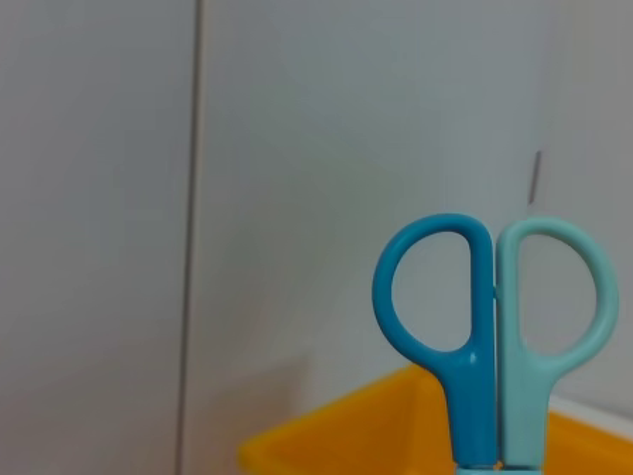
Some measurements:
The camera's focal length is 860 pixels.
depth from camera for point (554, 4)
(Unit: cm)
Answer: 65.5 cm.
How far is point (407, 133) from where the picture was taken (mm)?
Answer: 517 mm.
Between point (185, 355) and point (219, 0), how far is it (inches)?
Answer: 6.2 in.
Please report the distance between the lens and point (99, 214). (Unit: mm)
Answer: 334 mm.
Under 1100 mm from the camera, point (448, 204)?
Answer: Yes.
